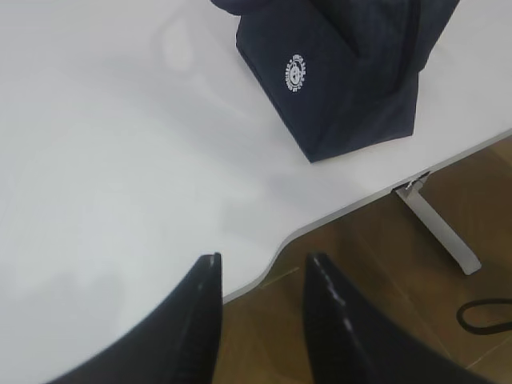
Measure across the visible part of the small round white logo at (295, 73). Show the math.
Physical size ≈ 3.7 cm
Opposite edges: (295, 54), (295, 92)
Size in the image = 92 - 54 = 38 px
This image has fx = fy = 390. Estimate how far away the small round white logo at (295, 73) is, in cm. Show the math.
Distance = focal length × physical size / size in the image = 390 × 3.7 / 38 = 38.0 cm
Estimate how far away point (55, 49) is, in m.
0.532
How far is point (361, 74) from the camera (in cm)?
32.8
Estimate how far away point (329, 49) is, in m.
0.340
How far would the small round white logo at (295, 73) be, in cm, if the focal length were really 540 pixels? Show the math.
Distance = focal length × physical size / size in the image = 540 × 3.7 / 38 = 52.6 cm
